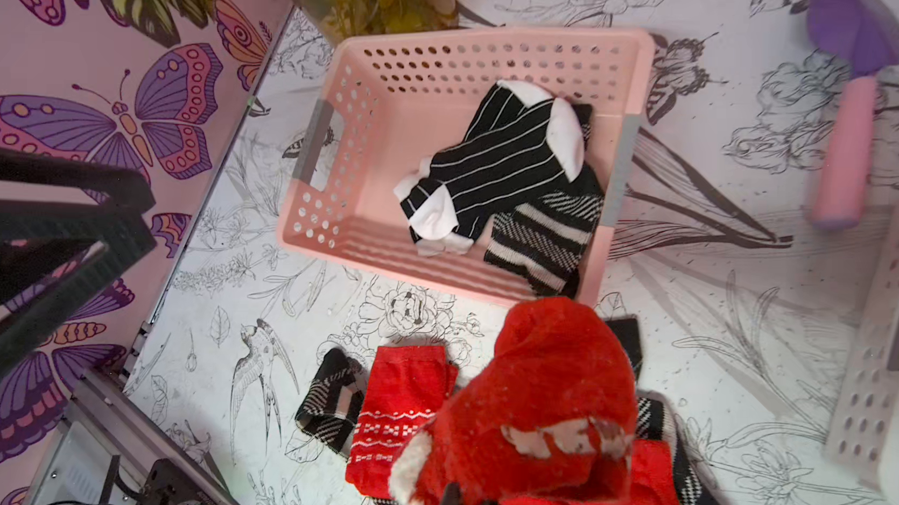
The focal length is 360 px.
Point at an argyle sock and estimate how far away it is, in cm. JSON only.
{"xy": [330, 407], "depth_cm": 32.4}
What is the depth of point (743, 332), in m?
0.280
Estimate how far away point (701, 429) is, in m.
0.277
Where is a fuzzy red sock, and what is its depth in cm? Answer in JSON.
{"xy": [413, 376], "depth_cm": 33.1}
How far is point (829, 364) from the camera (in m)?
0.260
